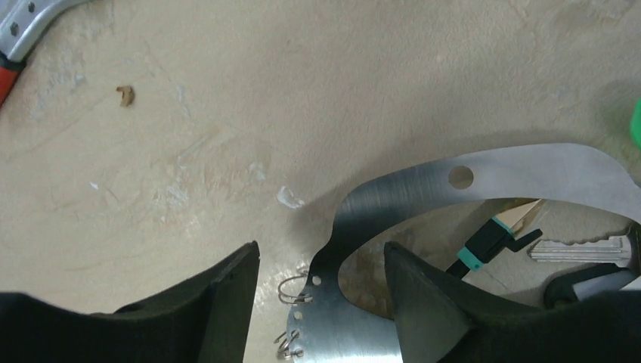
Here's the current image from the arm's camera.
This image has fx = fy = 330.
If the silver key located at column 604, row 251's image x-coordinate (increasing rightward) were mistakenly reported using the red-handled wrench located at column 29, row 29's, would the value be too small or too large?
too small
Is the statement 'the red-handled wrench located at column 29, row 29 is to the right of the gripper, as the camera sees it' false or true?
false
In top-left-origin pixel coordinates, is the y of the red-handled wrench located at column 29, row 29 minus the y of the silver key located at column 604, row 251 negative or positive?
negative
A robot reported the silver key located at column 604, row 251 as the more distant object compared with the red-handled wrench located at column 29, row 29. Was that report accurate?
no
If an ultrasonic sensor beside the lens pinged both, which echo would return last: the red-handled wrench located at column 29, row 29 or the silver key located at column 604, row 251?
the red-handled wrench
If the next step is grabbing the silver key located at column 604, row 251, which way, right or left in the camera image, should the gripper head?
right
